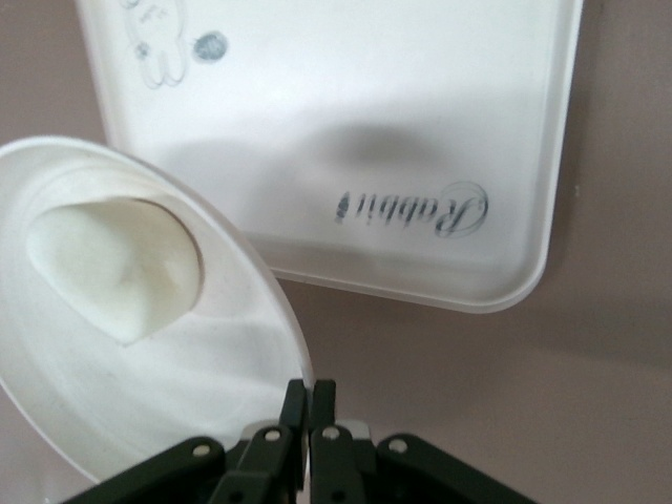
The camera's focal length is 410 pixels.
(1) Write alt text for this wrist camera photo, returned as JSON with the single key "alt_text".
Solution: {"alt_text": "A robot gripper at the rim of a tilted white bowl holding a pale, smooth lump, beside a white tray with printed markings."}
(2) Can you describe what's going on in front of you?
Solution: My black gripper is at the rim of a tilted white bowl with a pale, smooth, rounded object inside. Behind it, a white tray with rounded corners and some dark printed drawings and lettering lies on a plain brownish surface.
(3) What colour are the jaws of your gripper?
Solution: Black
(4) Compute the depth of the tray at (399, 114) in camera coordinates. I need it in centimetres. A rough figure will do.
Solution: 21 centimetres
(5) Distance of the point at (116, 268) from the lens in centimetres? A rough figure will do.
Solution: 16 centimetres
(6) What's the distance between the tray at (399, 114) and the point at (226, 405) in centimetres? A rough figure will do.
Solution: 18 centimetres
